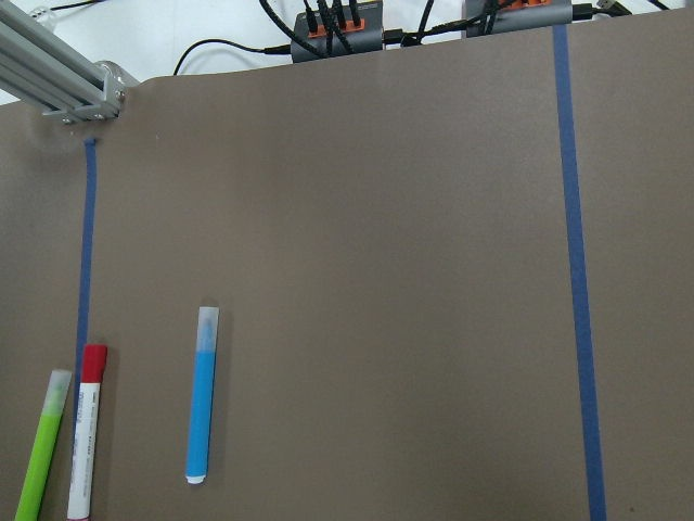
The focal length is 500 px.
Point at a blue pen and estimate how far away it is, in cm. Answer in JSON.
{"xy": [202, 396], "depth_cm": 38.6}
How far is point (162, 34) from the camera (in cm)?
59.2
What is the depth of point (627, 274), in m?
0.34
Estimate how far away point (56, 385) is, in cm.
42.2
